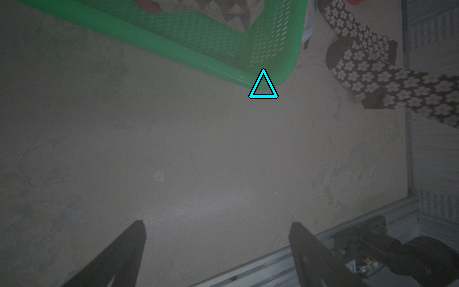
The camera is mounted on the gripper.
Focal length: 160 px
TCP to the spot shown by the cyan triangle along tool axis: 138 mm
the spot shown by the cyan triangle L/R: Right
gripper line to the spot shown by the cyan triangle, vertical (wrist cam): 58 mm up
